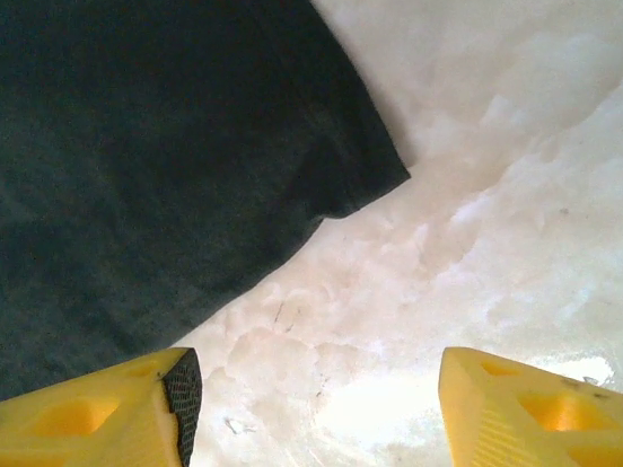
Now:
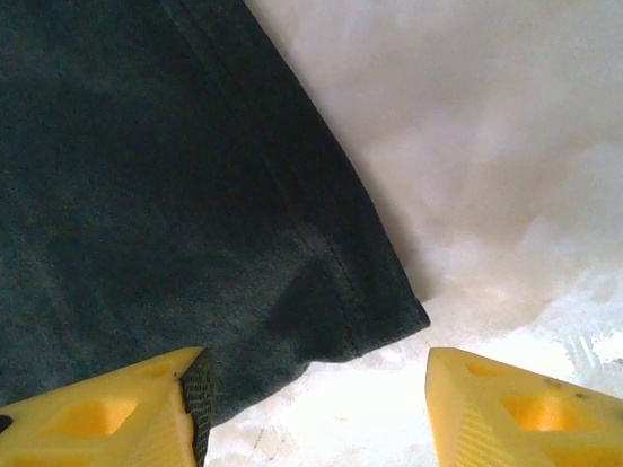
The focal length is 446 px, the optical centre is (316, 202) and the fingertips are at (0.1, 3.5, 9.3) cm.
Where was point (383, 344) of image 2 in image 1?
[376, 196]
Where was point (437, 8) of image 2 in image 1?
out of view
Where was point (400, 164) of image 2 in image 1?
[391, 62]
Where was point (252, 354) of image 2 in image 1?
[271, 225]
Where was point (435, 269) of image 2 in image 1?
[419, 144]
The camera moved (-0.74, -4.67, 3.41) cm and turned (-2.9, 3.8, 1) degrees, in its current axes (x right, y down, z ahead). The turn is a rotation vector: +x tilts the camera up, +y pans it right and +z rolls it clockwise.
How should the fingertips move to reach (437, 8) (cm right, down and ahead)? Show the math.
Same point in image 1: out of view, so can't triangulate
Depth by eye ≈ 10.8 cm
Right of the camera = (x - centre x) · depth / focal length = (437 - 316) · 10.8 / 446 = 2.9 cm
Down from the camera = (y - centre y) · depth / focal length = (8 - 202) · 10.8 / 446 = -4.7 cm
From the fingertips = (right, down, depth) - fingertips = (2.9, -4.7, 10.8) - (0.1, 3.5, 9.3) = (2.8, -8.2, 1.5) cm
If I closed now, would that point be between the fingertips? no
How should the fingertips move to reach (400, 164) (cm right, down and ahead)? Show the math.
Same point in image 1: (391, 62)
Lens distortion: small
With the camera's turn undone = (391, 62) rotated by (2.9, -3.8, -1) degrees = (359, 37)
Shift in y = 37 - 164 = -127 px
Pixels from centre = 37 - 202 = -165 px
Depth = (focal length · move down - pixels from centre · move ahead) / shift = (446 · (-4.67) - (-165) · 3.41) / (-127) = (-2082.82 - (-562.65)) / (-127) = -1520.17 / (-127) = 12.0 cm
Right of the camera = (x - centre x) · depth / focal length = (400 - 316) · 12.0 / 446 = 2.3 cm
Down from the camera = (y - centre y) · depth / focal length = (164 - 202) · 12.0 / 446 = -1.0 cm
From the fingertips = (right, down, depth) - fingertips = (2.3, -1.0, 12.0) - (0.1, 3.5, 9.3) = (2.2, -4.5, 2.7) cm
If I closed now, would that point be between the fingertips? no
